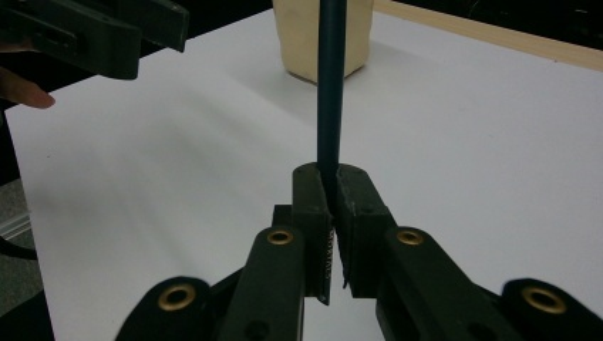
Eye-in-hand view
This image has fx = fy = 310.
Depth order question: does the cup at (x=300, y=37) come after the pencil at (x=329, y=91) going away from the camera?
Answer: Yes
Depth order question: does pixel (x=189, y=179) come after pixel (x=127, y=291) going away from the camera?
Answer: Yes
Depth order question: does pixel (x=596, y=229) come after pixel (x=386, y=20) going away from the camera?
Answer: No
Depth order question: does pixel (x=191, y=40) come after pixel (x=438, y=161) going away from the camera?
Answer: Yes
